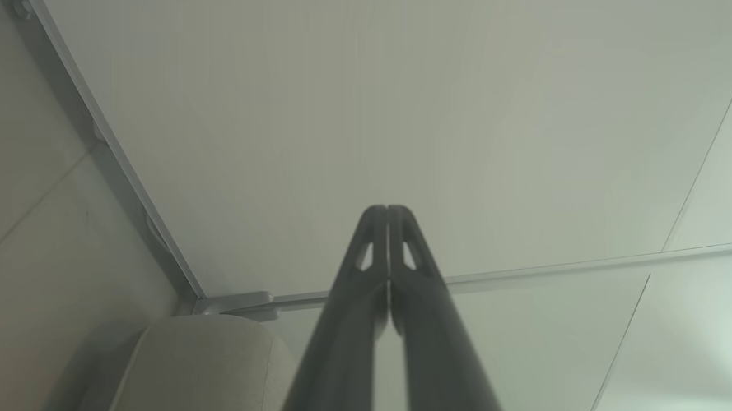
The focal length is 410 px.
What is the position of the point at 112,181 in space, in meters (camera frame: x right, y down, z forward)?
(-0.499, -0.049, 0.812)

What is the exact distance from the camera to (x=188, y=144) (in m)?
0.726

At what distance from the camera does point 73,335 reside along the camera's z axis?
2.281 feet

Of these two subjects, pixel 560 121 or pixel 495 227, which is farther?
pixel 495 227

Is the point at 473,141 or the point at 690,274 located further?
the point at 690,274

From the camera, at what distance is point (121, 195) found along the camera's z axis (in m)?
0.841

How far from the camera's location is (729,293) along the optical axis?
3.247 ft

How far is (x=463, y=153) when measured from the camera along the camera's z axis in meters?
0.728

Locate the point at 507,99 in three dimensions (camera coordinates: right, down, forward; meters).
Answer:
(0.238, -0.179, 0.652)

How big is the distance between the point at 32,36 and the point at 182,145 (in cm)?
28.2

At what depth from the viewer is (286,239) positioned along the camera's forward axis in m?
0.895

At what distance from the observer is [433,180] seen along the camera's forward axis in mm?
773

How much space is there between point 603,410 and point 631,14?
1.400 m

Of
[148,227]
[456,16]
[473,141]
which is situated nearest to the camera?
[456,16]

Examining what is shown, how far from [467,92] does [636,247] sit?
58.8cm

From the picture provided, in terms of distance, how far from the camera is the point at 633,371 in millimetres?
1251

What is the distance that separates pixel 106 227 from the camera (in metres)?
0.793

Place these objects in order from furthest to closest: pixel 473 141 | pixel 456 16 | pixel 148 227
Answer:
pixel 148 227
pixel 473 141
pixel 456 16

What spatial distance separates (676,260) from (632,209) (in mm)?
224

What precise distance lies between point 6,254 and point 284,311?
1.976ft

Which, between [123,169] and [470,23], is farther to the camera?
[123,169]

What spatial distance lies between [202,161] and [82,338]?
35.2 centimetres

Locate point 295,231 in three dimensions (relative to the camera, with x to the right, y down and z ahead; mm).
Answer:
(-150, 53, 876)
